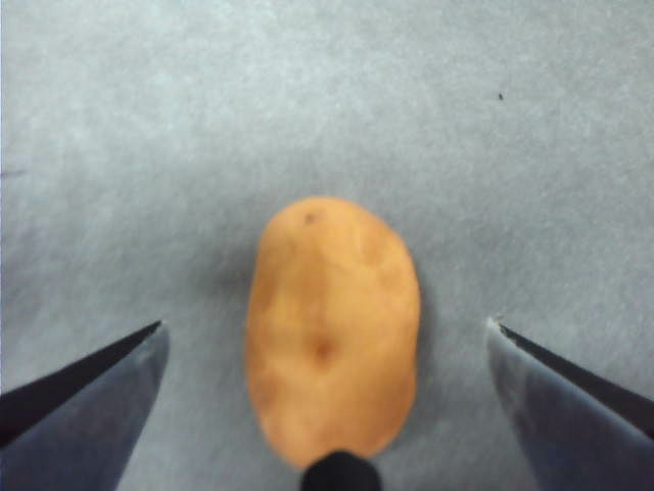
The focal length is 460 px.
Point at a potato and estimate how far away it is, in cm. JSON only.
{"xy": [334, 312], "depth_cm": 13.7}
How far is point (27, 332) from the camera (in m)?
0.19
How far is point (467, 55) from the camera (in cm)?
24.6
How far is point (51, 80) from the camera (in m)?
0.23
